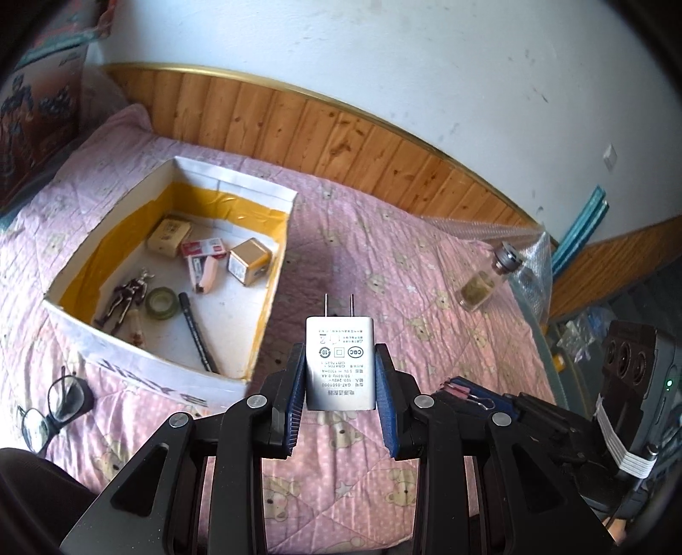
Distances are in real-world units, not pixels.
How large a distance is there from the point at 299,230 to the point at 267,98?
0.378m

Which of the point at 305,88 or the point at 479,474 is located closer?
the point at 479,474

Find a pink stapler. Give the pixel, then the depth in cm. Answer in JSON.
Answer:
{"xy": [203, 273], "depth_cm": 33.8}

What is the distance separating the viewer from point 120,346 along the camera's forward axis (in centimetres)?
14.9

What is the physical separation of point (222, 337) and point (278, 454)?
0.284m

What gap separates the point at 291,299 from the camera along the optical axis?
1.328 ft

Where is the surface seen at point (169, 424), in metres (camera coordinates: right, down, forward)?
(-0.053, 0.045, 0.062)

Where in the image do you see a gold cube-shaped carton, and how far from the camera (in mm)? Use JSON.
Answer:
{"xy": [249, 265], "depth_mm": 354}

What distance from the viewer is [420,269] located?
2.024ft

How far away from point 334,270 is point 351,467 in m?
0.334

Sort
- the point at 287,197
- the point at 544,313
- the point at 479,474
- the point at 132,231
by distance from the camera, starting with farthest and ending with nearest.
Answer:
1. the point at 544,313
2. the point at 287,197
3. the point at 132,231
4. the point at 479,474

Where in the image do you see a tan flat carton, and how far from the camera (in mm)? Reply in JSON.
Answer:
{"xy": [169, 237], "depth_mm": 343}

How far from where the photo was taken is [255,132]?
0.604 meters

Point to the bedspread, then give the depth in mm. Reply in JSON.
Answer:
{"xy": [426, 308], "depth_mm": 529}

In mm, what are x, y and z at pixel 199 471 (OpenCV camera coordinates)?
(-43, 59, 59)

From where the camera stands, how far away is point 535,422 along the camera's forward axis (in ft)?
0.413

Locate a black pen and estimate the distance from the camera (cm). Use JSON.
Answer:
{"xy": [197, 333], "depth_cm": 29.1}

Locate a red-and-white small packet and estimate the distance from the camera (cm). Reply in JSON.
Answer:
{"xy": [203, 248], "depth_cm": 37.5}

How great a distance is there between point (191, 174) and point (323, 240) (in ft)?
0.946

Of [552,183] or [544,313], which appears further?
[544,313]

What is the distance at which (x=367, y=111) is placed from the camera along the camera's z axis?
0.578 meters

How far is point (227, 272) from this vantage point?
1.260ft

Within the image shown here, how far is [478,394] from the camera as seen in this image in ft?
0.500
